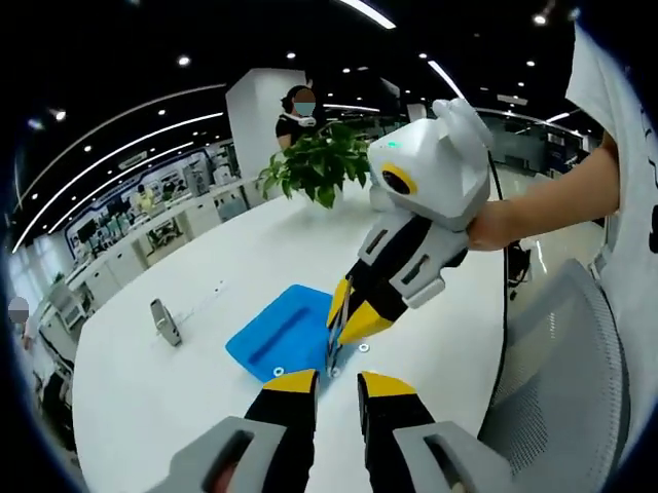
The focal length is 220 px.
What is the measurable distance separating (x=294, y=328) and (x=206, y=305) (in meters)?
0.254

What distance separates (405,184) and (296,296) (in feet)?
0.961

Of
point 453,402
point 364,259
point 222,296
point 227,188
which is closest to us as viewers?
point 364,259

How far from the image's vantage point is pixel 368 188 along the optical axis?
1061 mm

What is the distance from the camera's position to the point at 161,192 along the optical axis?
3494 millimetres

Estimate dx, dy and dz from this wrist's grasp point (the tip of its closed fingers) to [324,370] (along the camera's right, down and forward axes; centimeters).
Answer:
(-2.8, 8.9, 16.3)

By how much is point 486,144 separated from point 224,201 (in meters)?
3.741

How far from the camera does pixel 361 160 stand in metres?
0.635

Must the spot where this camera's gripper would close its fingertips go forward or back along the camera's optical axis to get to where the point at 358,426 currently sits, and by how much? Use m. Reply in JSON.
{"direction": "forward", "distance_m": 0.087}

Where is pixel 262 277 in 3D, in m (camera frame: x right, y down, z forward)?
(-0.190, 0.031, 0.498)

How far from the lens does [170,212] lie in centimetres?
197.3

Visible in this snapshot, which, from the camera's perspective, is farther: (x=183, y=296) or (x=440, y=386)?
(x=183, y=296)

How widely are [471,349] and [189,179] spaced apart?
360.8 centimetres

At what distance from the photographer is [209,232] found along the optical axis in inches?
35.16

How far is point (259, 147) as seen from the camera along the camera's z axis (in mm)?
2705

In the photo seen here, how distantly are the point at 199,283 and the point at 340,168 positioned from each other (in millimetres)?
536

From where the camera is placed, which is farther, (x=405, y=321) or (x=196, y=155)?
(x=196, y=155)

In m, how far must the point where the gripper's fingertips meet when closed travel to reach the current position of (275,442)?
0.073

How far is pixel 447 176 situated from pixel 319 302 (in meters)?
0.291

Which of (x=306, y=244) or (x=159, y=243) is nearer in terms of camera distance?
(x=306, y=244)

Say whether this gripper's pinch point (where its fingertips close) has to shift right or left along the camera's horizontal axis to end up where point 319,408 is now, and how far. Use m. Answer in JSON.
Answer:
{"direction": "left", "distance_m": 0.032}

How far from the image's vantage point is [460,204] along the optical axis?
10.9cm

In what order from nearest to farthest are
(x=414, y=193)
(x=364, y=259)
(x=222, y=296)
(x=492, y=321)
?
(x=414, y=193) → (x=364, y=259) → (x=492, y=321) → (x=222, y=296)

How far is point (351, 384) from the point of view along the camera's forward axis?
0.255 m

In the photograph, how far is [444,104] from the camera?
97 millimetres

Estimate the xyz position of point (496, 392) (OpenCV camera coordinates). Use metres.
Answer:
(0.204, 0.168, 0.194)

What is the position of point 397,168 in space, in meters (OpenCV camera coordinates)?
(0.032, -0.055, 0.113)
